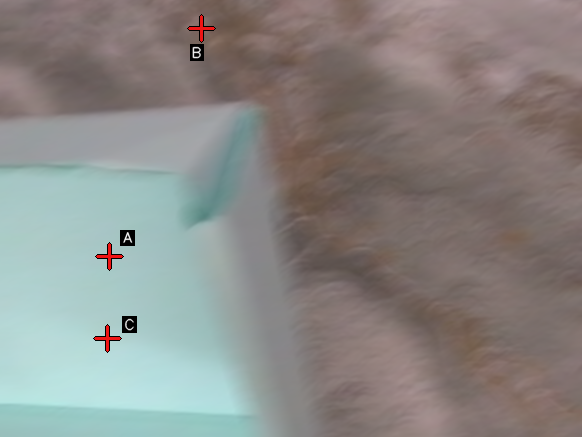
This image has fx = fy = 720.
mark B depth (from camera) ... 30 centimeters
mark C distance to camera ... 20 centimeters
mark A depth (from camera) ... 18 centimeters
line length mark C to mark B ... 15 centimeters
